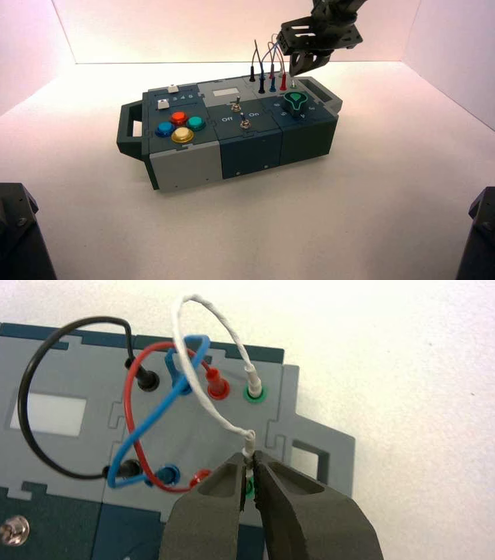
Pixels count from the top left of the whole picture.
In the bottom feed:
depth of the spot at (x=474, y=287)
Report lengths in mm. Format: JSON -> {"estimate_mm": 274}
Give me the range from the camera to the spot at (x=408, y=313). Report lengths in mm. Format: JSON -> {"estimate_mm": 272}
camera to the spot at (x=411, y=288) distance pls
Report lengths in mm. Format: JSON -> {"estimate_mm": 275}
